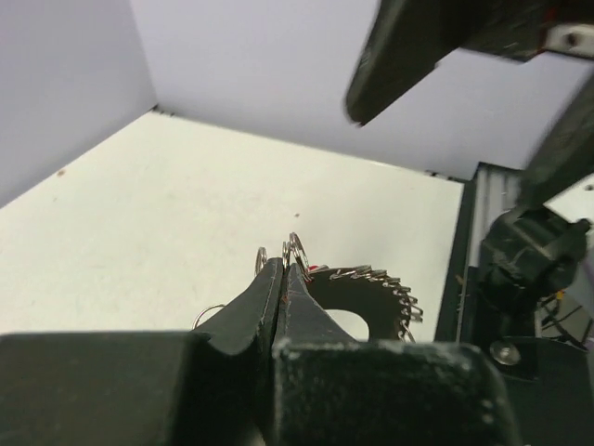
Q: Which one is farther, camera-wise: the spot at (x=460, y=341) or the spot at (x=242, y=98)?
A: The spot at (x=242, y=98)
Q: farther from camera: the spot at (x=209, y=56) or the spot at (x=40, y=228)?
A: The spot at (x=209, y=56)
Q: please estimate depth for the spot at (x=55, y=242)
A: 545 millimetres
